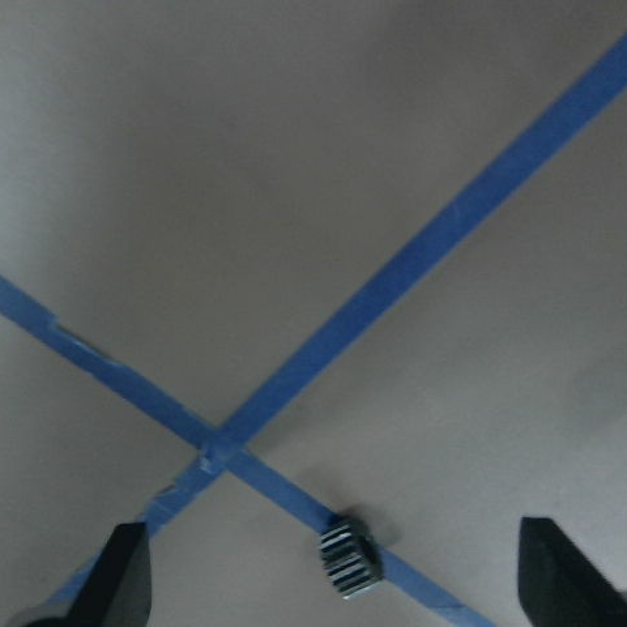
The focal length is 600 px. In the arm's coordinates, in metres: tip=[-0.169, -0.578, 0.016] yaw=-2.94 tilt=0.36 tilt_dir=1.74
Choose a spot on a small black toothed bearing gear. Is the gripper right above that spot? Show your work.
Small black toothed bearing gear: at (350, 555)
Where the gripper would land: (325, 475)
Gap right in the picture ~ 0.009 m
Gap up in the picture ~ -0.028 m
Picture right, in the arm's axes = (cos(yaw), sin(yaw)) = (cos(-2.94), sin(-2.94)) = (-0.980, -0.200)
Picture up, in the arm's axes = (-sin(yaw), cos(yaw)) = (0.200, -0.980)
Move = gap right * picture right + gap up * picture up = 0.009 * (-0.980, -0.200) + (-0.028) * (0.200, -0.980) = (-0.014, 0.026) m
New position = tip + move = (-0.169, -0.578) + (-0.014, 0.026) = (-0.183, -0.552) m
Length of the move = sqrt((-0.014)**2 + 0.026**2) = 0.030 m
Lined up (within 0.02 m)? 0.030 >= 0.02, so no
